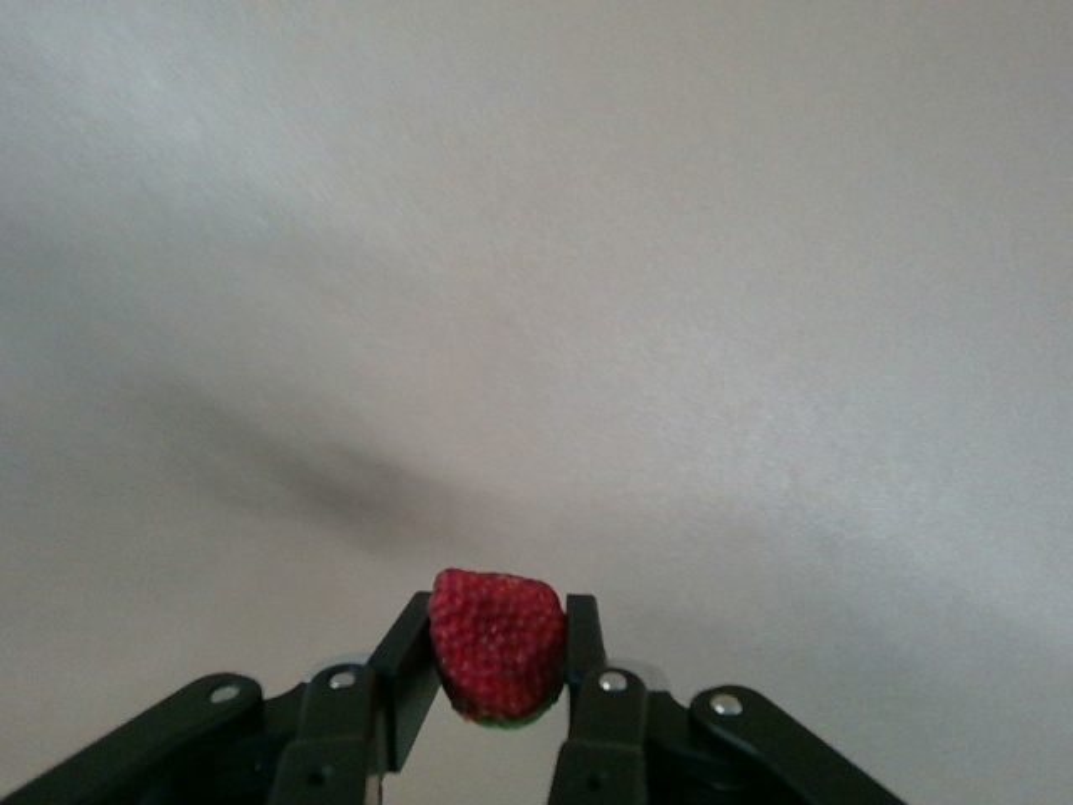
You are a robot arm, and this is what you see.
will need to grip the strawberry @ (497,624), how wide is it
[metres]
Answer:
0.03 meters
